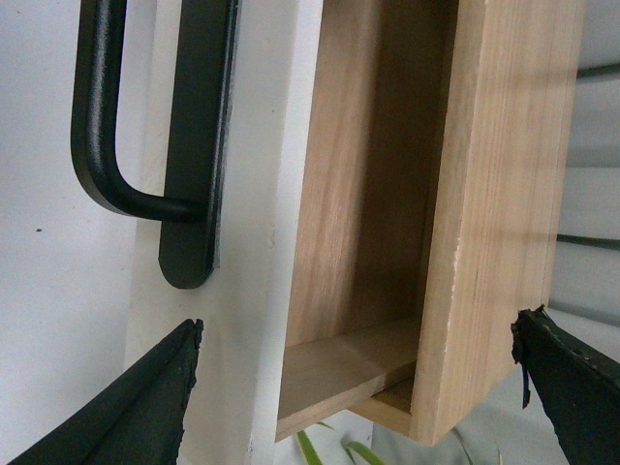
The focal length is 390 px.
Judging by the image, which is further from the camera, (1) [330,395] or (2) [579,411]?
(1) [330,395]

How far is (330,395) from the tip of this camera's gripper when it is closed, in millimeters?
67

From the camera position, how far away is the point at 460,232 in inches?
6.02

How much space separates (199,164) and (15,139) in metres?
0.17

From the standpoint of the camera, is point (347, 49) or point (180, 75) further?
point (347, 49)

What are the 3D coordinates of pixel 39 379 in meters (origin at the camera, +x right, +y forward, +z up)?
(-0.166, 0.233, -0.087)

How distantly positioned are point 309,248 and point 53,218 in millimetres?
158

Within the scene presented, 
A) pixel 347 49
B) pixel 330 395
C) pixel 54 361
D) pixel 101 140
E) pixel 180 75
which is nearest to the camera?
pixel 101 140

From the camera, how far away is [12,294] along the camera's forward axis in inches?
8.62

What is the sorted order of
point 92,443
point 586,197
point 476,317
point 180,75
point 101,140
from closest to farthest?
point 92,443 → point 101,140 → point 180,75 → point 476,317 → point 586,197

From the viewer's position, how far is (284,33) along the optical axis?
9.4 centimetres

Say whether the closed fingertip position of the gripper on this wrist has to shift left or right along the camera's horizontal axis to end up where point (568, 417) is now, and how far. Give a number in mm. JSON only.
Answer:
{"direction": "right", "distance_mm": 48}

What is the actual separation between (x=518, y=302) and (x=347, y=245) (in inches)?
4.80

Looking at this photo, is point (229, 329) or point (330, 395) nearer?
point (229, 329)

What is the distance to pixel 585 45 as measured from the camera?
366mm

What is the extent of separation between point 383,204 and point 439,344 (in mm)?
118

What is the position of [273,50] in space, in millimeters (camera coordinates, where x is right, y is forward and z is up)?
(-9, 96, 47)

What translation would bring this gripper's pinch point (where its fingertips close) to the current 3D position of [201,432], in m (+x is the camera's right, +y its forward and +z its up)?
(-0.040, 0.013, -0.035)

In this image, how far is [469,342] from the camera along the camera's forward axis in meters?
0.18

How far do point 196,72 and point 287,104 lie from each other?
35 mm

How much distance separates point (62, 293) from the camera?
0.24 meters

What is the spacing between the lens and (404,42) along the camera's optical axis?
25.3 cm

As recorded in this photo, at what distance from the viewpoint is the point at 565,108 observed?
0.32 m

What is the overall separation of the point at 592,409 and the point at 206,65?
0.12m

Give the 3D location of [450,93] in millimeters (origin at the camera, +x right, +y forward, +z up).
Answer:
(56, 154, 58)

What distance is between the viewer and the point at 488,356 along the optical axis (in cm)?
20.6

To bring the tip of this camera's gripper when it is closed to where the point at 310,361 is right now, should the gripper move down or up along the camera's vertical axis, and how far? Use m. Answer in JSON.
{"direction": "down", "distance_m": 0.038}
